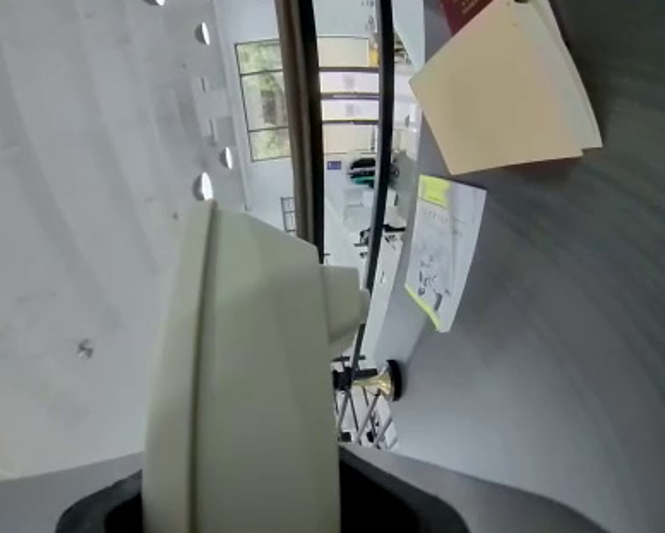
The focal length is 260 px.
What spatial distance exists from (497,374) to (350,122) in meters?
7.741

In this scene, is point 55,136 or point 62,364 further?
point 55,136

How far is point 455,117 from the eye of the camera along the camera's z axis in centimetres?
36.2

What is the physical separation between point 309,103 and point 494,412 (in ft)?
2.331

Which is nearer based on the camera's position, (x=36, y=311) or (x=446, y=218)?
(x=446, y=218)

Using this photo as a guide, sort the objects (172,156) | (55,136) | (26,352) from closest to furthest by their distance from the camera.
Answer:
(26,352)
(55,136)
(172,156)

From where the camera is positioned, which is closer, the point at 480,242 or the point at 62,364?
the point at 480,242

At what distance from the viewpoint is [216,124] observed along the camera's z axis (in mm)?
5684

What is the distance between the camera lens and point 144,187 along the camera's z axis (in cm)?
386.7

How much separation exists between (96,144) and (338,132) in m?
5.823

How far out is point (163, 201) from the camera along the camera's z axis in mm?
4413

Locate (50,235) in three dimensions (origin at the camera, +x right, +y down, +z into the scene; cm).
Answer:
(-308.4, -54.9, 188.6)

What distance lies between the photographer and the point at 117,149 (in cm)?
317.9

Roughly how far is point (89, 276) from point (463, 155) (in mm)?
3868

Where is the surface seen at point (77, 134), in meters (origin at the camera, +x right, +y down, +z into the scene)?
(-3.188, -2.025, 2.349)

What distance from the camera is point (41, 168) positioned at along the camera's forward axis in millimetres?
1786

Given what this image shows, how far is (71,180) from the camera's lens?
88.70 inches

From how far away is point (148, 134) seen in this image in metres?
4.008

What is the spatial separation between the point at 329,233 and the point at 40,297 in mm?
5497

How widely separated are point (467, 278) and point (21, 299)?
332.6 cm

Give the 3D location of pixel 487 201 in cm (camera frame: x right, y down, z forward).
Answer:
(24.5, -10.7, 40.7)

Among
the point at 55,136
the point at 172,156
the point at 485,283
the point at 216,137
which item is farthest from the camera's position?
the point at 216,137

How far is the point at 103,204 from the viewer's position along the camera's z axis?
9.376 ft
